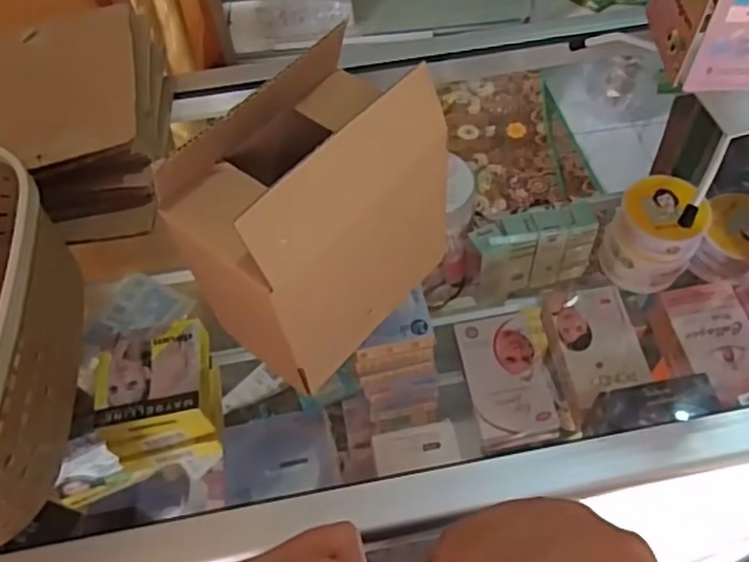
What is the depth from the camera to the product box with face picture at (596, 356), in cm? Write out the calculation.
Opposite edges: (547, 297), (589, 410)
True size across the line of sight ≈ 11.4 cm
Size in the image = √((589 − 547)² + (410 − 297)²) = 121 px
Focal length ≈ 670 px
Depth = focal length × true size ÷ size in the image = 670 × 11.4 ÷ 121 = 63.1 cm
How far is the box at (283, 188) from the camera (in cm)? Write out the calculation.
Opposite edges: (209, 306), (432, 83)
True size across the line of sight ≈ 17.4 cm
Size in the image = √((432 − 209)² + (306 − 83)²) = 315 px
Depth = focal length × true size ÷ size in the image = 670 × 17.4 ÷ 315 = 37.0 cm
